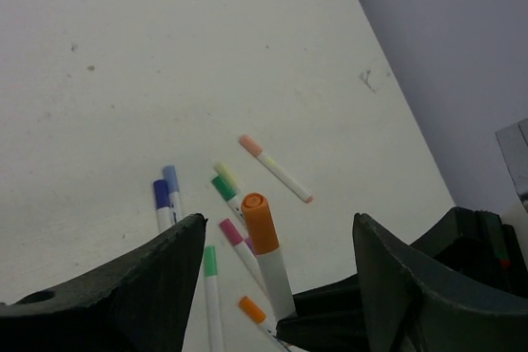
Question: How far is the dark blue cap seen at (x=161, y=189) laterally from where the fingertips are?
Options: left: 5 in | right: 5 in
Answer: left: 5 in

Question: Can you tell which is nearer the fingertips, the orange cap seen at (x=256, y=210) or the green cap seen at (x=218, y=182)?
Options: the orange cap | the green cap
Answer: the orange cap

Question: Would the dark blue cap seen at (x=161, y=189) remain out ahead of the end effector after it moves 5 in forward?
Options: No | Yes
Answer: Yes

